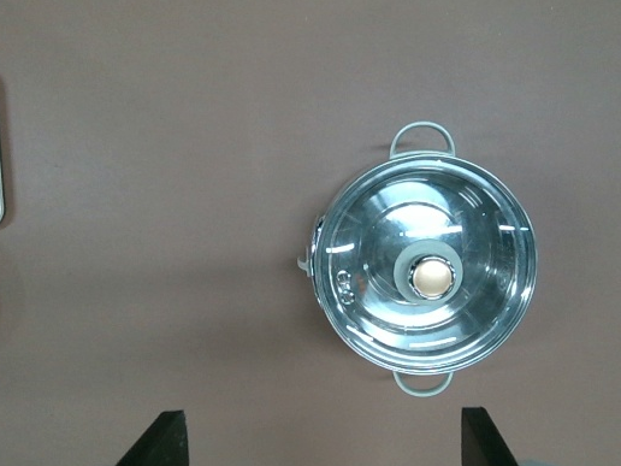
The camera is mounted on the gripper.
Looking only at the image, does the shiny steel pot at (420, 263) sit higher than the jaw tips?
Yes.
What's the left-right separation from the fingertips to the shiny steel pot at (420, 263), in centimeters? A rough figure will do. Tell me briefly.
That's 8 centimetres right.
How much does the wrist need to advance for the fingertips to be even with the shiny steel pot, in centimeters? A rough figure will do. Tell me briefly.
29 centimetres along the approach axis.
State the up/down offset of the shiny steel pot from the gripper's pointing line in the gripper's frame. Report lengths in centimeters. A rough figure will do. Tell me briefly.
Around 1 centimetre up, I think.
